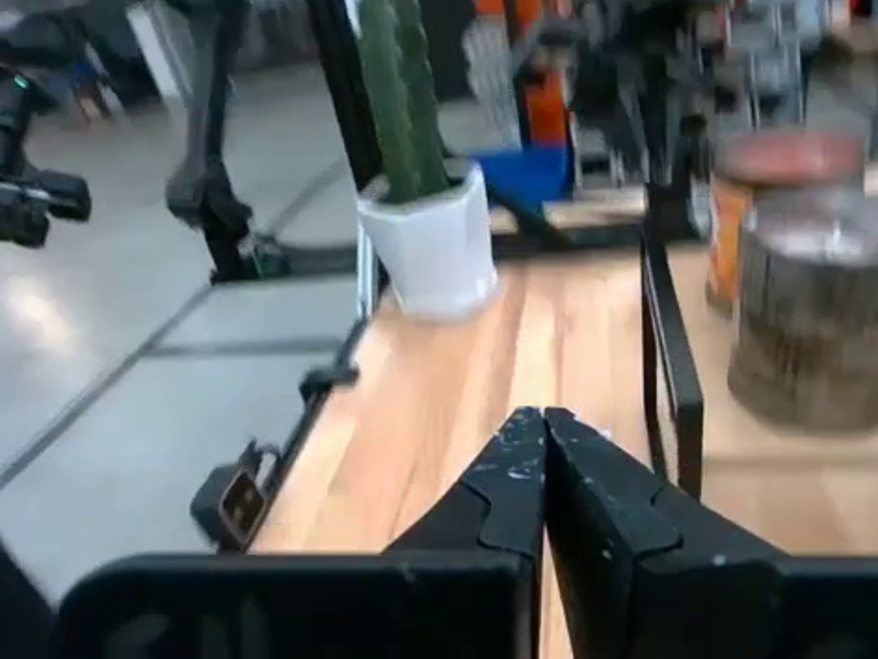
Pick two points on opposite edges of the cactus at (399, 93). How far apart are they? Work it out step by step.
Actual size ≈ 6.6 cm
Opposite edges: (368, 98), (433, 88)
Size in pixels = sqrt((433 - 368)^2 + (98 - 88)^2) = 66 px
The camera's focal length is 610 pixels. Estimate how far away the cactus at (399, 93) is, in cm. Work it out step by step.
Depth = focal length * actual size / size in pixels = 610 * 6.6 / 66 = 61.0 cm
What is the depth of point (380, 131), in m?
0.624
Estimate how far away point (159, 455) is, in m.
2.015
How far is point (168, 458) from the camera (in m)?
1.987
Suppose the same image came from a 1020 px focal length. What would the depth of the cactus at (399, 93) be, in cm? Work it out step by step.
Depth = focal length * actual size / size in pixels = 1020 * 6.6 / 66 = 102.0 cm
